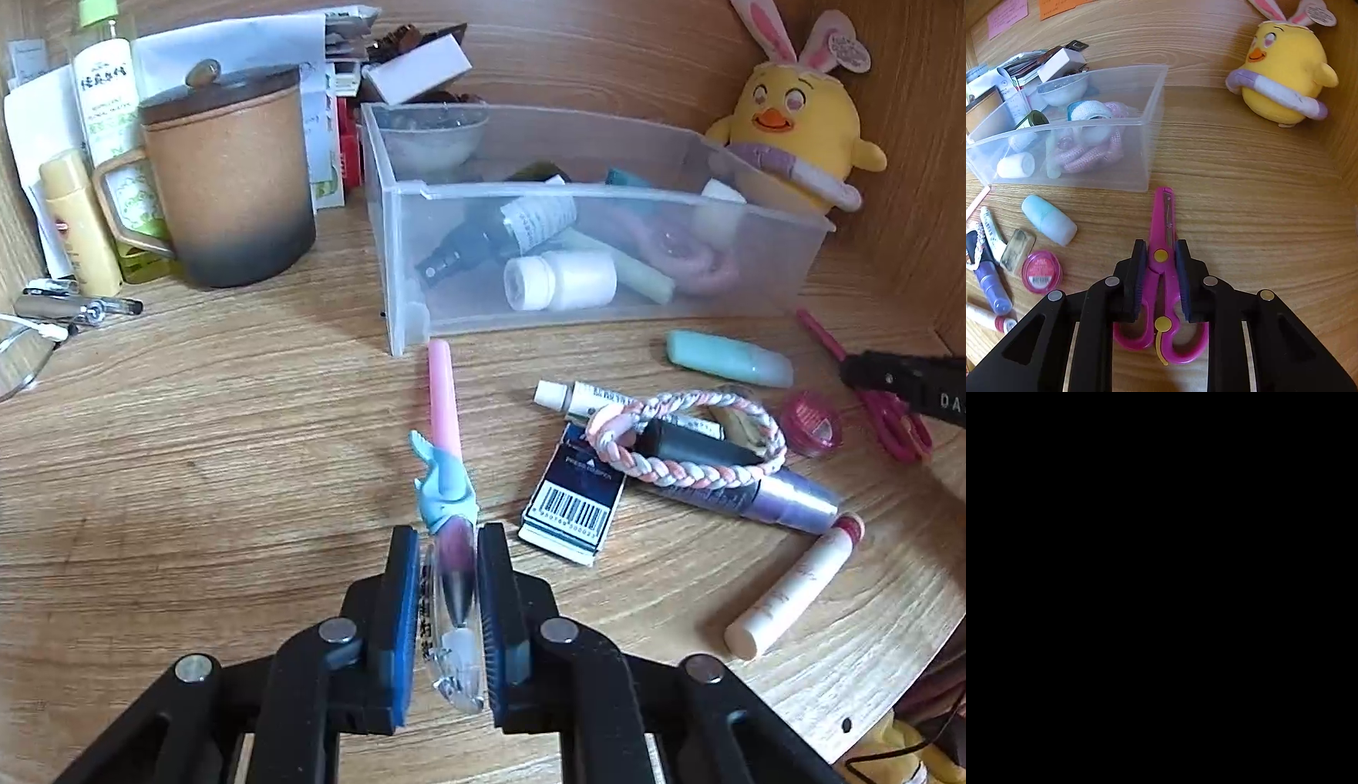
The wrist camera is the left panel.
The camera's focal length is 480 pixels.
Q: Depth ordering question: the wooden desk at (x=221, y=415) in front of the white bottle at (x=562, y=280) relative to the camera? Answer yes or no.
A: Yes
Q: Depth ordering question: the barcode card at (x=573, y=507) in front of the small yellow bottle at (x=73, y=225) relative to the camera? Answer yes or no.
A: Yes
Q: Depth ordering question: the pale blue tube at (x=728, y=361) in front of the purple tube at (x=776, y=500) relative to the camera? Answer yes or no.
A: No
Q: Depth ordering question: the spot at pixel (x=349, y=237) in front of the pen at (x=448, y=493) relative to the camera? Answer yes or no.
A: No
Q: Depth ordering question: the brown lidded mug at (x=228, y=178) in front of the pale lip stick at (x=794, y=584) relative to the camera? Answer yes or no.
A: No
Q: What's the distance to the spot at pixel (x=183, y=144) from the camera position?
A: 164 millimetres
